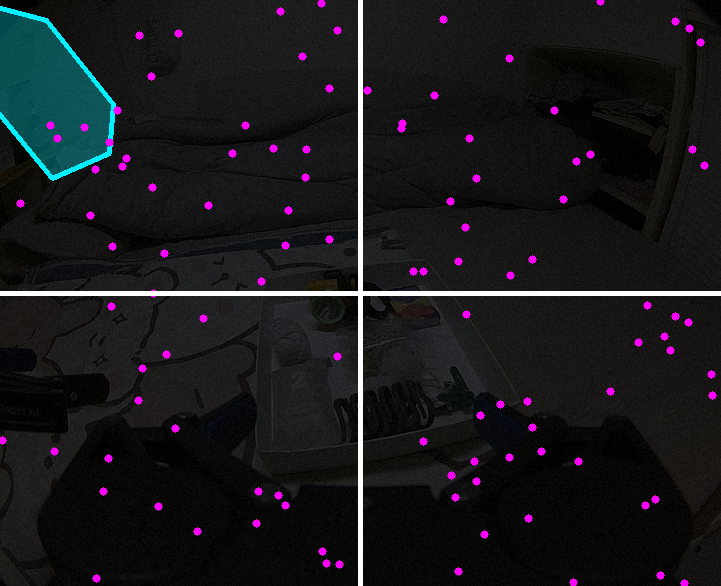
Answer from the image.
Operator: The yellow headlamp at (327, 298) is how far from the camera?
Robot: roughly 0.464 m
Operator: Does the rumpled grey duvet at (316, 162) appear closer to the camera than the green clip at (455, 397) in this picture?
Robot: no
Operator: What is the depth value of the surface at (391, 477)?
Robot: roughly 0.311 m
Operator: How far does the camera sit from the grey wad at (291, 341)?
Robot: roughly 0.413 m
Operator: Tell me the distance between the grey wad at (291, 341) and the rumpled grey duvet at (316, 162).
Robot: roughly 0.572 m
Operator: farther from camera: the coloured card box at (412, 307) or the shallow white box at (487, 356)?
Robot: the coloured card box
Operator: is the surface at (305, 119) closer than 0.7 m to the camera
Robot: no
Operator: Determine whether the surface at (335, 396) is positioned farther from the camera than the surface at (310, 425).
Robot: yes
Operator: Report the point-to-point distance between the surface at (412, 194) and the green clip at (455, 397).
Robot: roughly 0.648 m
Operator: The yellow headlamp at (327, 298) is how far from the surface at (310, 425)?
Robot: roughly 0.191 m
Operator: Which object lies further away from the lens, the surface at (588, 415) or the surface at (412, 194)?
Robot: the surface at (412, 194)
